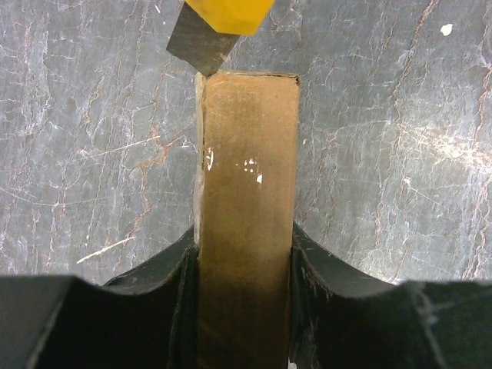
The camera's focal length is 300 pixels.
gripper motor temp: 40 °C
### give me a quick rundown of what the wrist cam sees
A long brown box, probably cardboard, sits between two dark gripper fingers at the bottom of the view. Behind it is a worn grey surface with cracks, scratches and a few pale specks. Part of a yellow and dark grey object pokes in at the top.

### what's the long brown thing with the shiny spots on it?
A box, likely cardboard

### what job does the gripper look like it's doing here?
Gripping a brown box

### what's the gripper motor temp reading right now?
The gripper motor temp reads 40 °C.

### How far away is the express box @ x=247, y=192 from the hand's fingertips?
It measures 5.5 centimetres.

